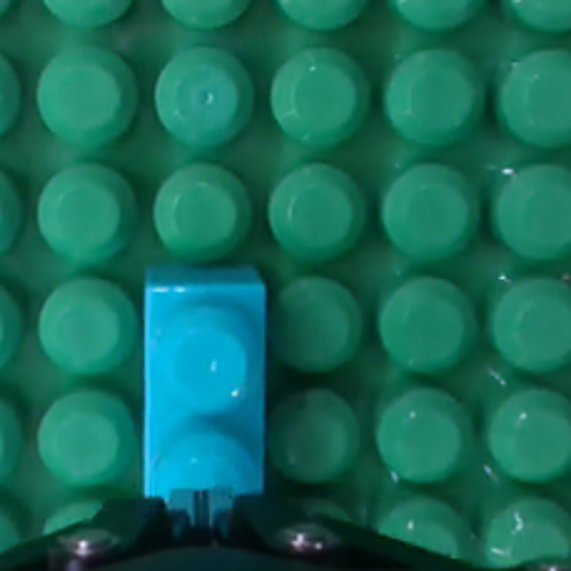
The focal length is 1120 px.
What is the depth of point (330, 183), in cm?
30.8
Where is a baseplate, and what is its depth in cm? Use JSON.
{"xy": [539, 135], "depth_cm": 31.0}
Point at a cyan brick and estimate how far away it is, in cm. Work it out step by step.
Location: (205, 380)
Opposite edges: (145, 382), (265, 382)
Apparent size = 265 - 145 = 120 px
Physical size ~ 3.0 cm
Depth = focal length * physical size / apparent size = 1120 * 3.0 / 120 = 28.0 cm
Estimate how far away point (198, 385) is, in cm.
27.7
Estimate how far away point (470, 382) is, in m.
0.322
